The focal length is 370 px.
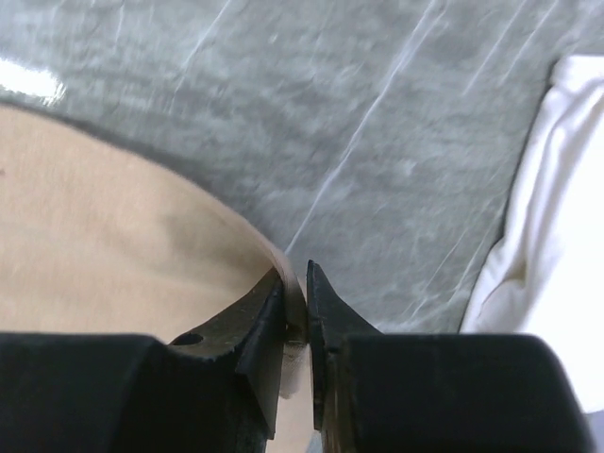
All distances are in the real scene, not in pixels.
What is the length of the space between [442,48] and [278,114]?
88 mm

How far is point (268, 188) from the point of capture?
0.531 ft

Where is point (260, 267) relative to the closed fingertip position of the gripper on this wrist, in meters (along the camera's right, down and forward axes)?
(-0.016, 0.000, 0.012)

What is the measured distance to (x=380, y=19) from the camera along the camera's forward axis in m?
0.159

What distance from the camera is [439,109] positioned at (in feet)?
0.608

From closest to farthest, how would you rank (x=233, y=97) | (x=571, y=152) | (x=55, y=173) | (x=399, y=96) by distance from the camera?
(x=55, y=173)
(x=233, y=97)
(x=399, y=96)
(x=571, y=152)

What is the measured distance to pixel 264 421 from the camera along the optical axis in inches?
3.57

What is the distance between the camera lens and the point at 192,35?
0.437 ft

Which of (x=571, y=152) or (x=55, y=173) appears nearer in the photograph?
(x=55, y=173)

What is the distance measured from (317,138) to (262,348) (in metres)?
0.104

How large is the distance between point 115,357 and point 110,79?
0.407 feet

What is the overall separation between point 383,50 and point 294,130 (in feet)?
0.179

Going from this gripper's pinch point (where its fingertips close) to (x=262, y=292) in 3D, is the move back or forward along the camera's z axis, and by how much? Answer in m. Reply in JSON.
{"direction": "back", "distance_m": 0.042}

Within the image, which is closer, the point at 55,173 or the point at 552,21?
the point at 55,173

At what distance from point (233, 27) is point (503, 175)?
16.9 centimetres

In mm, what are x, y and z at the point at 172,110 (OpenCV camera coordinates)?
(-51, -42, 138)

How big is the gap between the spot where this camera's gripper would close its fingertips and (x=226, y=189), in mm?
45

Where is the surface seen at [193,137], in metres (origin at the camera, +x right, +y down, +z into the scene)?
(-0.045, -0.034, 0.143)

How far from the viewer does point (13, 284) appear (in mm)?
127

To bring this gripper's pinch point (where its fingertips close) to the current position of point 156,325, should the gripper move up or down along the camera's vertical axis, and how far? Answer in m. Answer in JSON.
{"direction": "down", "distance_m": 0.023}

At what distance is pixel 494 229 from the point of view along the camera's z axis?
0.228 metres

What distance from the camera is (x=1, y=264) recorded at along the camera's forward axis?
12.4cm

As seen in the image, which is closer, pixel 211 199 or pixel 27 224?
pixel 27 224

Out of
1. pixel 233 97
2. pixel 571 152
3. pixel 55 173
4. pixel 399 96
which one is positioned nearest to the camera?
pixel 55 173

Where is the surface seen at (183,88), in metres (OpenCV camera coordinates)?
(-0.047, -0.051, 0.137)

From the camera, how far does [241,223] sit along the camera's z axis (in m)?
0.157

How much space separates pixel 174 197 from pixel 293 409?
0.416ft
